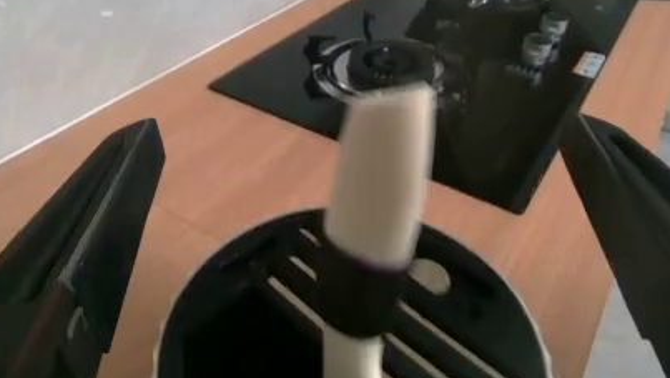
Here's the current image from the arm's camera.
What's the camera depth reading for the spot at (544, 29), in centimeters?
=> 65.4 cm
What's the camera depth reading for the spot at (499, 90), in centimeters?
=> 60.1 cm
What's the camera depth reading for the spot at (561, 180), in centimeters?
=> 50.0 cm
